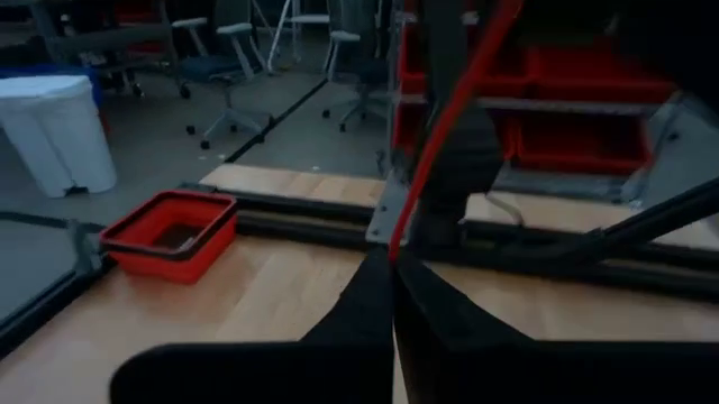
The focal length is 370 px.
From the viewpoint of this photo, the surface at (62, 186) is 2.09 m away.
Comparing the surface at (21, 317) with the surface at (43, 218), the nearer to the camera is the surface at (21, 317).
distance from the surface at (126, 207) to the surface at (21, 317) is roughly 1.95 m
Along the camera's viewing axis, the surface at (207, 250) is 0.40 m out.
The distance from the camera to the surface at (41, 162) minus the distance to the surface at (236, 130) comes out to -1.02 m.
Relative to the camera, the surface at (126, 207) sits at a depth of 2.01 m.
